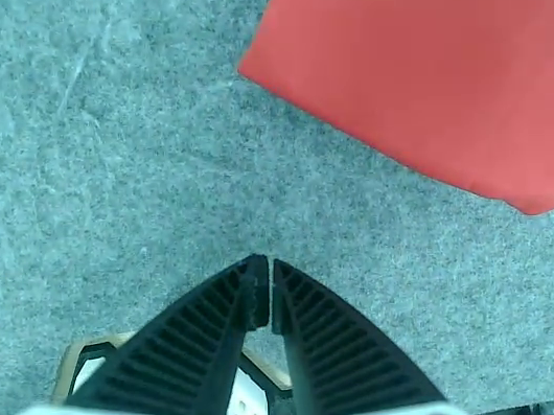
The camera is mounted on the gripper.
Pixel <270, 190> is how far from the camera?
23.6 cm.

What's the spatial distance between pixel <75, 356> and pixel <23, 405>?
4.2 cm.

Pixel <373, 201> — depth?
23.9 cm.

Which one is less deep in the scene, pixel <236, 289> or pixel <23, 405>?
Pixel <236, 289>.

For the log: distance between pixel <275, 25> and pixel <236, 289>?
10.8 cm.

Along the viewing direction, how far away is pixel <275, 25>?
18.0 cm.

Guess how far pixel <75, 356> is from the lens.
25.9 cm.

